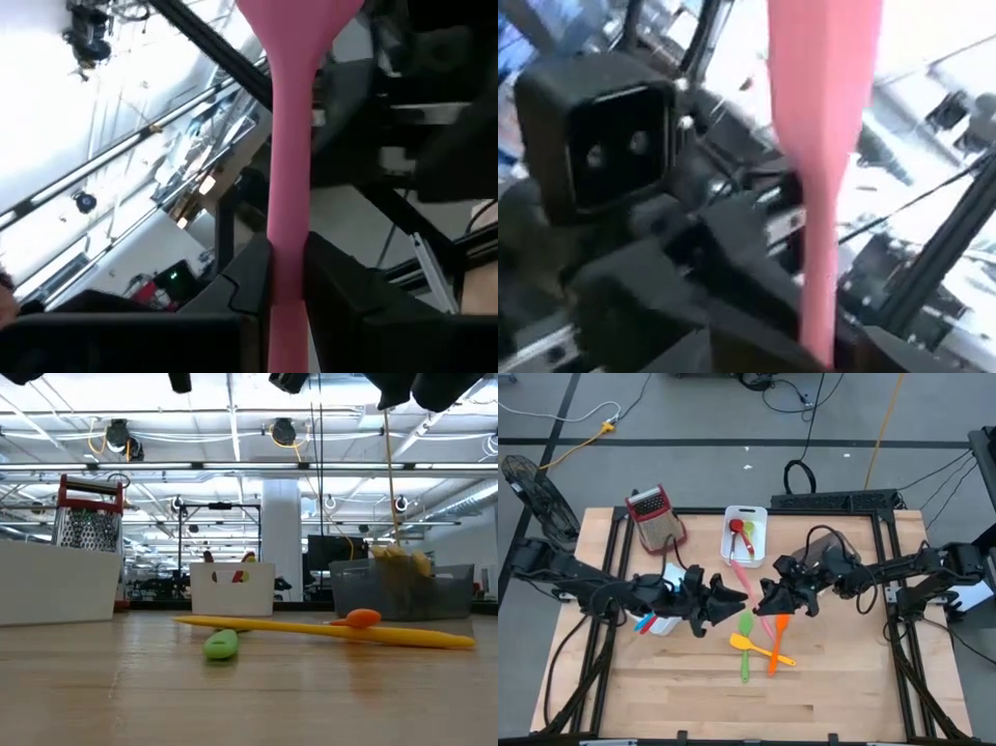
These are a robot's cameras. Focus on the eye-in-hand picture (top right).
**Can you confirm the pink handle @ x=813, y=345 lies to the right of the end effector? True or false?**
True

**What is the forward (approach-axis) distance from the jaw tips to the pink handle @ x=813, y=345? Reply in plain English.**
In the gripper's forward direction, the gap from the tips to the pink handle @ x=813, y=345 measures 0.022 m.

